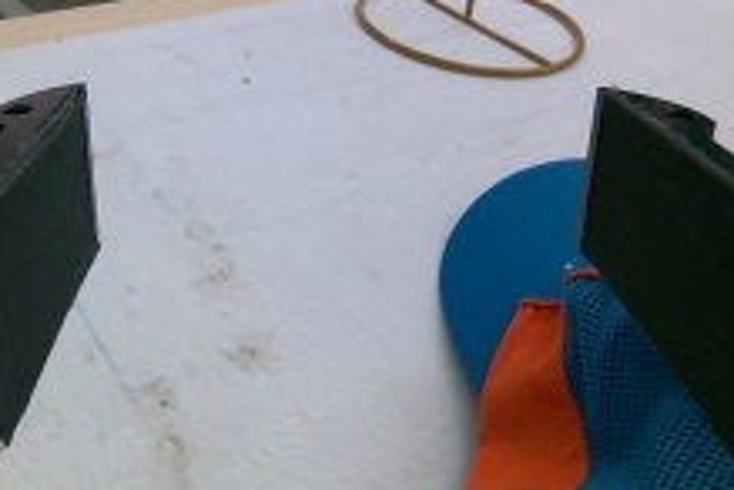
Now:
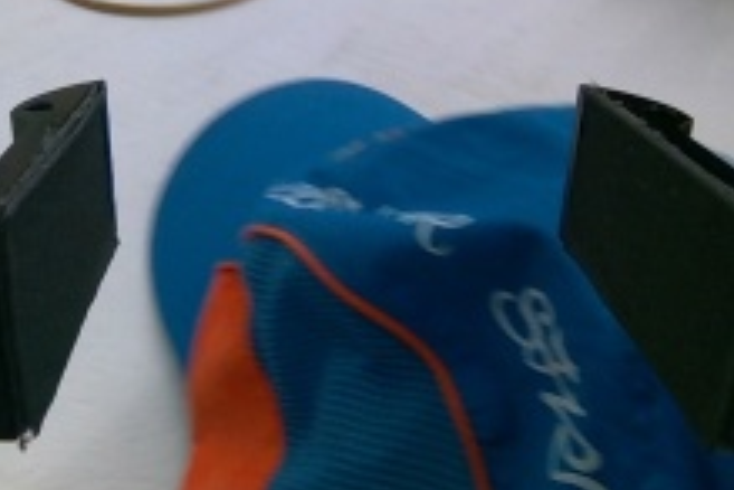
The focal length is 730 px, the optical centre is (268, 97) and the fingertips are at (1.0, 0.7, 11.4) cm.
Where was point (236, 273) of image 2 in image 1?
[548, 309]
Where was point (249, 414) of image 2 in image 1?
[556, 432]
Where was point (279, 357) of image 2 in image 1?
[599, 387]
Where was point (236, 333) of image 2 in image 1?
[545, 360]
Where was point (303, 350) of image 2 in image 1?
[628, 386]
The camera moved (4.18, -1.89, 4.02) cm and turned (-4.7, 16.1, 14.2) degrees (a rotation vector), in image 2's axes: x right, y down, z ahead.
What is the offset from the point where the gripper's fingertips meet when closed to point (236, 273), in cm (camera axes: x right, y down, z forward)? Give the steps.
Match in image 1: (548, 309)
Lens distortion: small
Without the rotation = (548, 309) rotated by (4.7, -16.1, -14.2) degrees = (361, 189)
Disparity in x = 361 - 236 = 125 px
Pixels from centre = 361 - 268 = 93 px
Depth = (focal length × move right - pixels from centre × move ahead) / disparity = (730 × 4.18 - 93 × 4.02) / 125 = (3051.4 - 373.86) / 125 = 2677.54 / 125 = 21.4 cm
Right of the camera = (x - centre x) × depth / focal length = (236 - 268) × 21.4 / 730 = -0.9 cm
Down from the camera = (y - centre y) × depth / focal length = (273 - 97) × 21.4 / 730 = 5.2 cm
From the fingertips = (right, down, depth) - fingertips = (-0.9, 5.2, 21.4) - (1.0, 0.7, 11.4) = (-1.9, 4.5, 10.0) cm
Between the fingers? no
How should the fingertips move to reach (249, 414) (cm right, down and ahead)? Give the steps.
Match in image 1: (556, 432)
Lens distortion: small
Without the rotation = (556, 432) rotated by (4.7, -16.1, -14.2) degrees = (392, 292)
Disparity in x = 392 - 249 = 143 px
Pixels from centre = 392 - 268 = 124 px
Depth = (focal length × move right - pixels from centre × move ahead) / disparity = (730 × 4.18 - 124 × 4.02) / 143 = (3051.4 - 498.48) / 143 = 2552.92 / 143 = 17.9 cm
Right of the camera = (x - centre x) × depth / focal length = (249 - 268) × 17.9 / 730 = -0.5 cm
Down from the camera = (y - centre y) × depth / focal length = (414 - 97) × 17.9 / 730 = 7.8 cm
From the fingertips = (right, down, depth) - fingertips = (-0.5, 7.8, 17.9) - (1.0, 0.7, 11.4) = (-1.5, 7.1, 6.5) cm
Between the fingers? no
